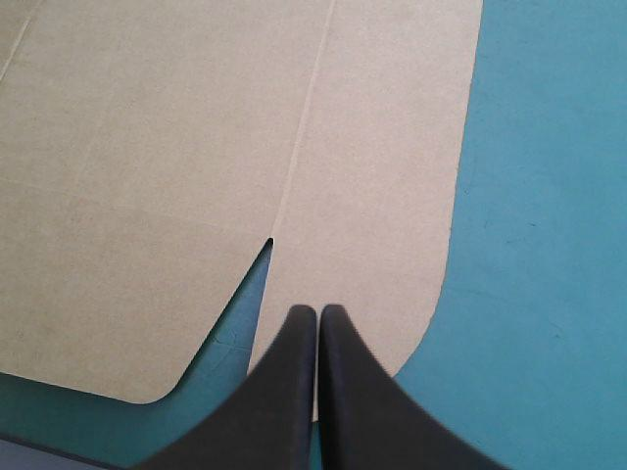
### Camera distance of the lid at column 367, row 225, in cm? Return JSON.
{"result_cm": 28.4}

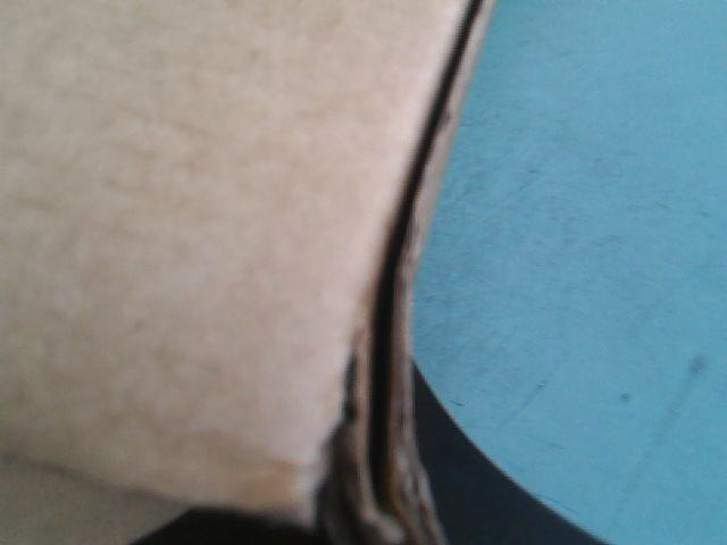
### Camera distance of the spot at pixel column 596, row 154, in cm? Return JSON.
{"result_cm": 28.9}

